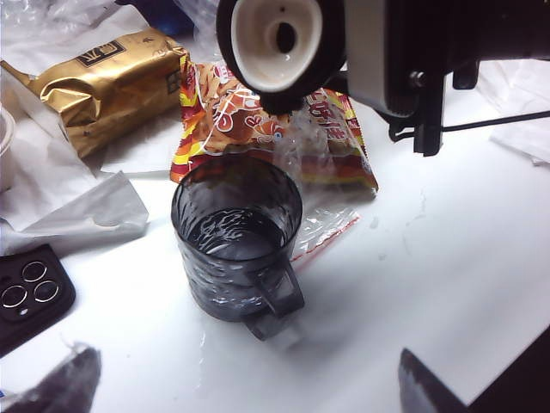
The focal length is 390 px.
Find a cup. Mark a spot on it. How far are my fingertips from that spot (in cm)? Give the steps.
Where the fingertips would meet: pixel (244, 364), depth ≈ 9.5 cm
Cup: pixel (235, 206), depth ≈ 28.0 cm
Ahead = object depth - fingertip depth = 28.0 - 9.5 = 18.5 cm
Right of the fingertips ≈ -2.4 cm
Down from the fingertips ≈ -3.9 cm
Distance = √(ahead² + right² + down²) = √(18.5² + (-2.4)² + (-3.9)²) = 19.1 cm
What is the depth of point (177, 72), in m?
0.37
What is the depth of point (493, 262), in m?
0.34
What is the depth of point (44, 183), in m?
0.33
